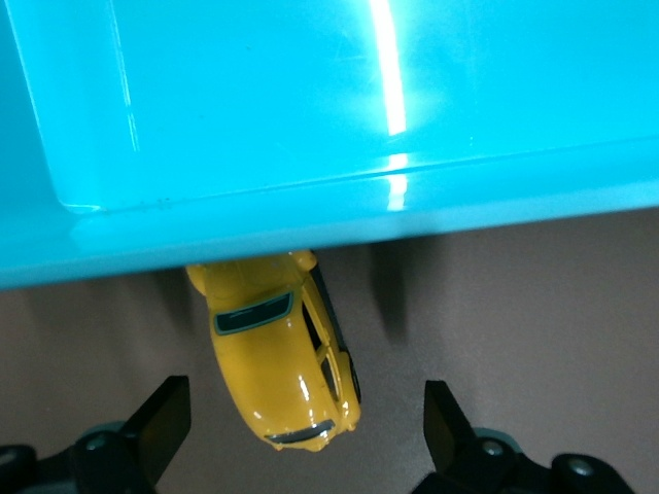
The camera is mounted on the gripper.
[request] For this image, determine the depth of pixel (265,121). Tell me briefly.
[reply] 15.8 centimetres.
[request] For this image, determine the depth of pixel (38,73). Tell me briefly.
[reply] 15.8 centimetres.
[request] For this image, determine the depth of pixel (515,113). Tell me briefly.
[reply] 15.4 centimetres.
[request] For this image, determine the depth of pixel (444,308). Tell me briefly.
[reply] 17.0 centimetres.
